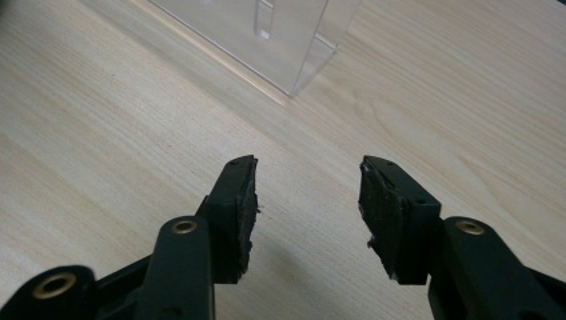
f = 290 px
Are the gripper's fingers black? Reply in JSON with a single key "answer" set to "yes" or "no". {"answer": "yes"}
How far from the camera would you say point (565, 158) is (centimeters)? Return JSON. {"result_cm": 21.7}
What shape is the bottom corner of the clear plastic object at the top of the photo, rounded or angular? Sharp and angular
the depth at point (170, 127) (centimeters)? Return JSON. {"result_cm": 15.2}
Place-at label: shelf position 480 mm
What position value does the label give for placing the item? 480 mm
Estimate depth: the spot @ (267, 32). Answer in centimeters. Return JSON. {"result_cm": 15.3}
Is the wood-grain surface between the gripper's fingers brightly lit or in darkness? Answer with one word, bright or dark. Bright
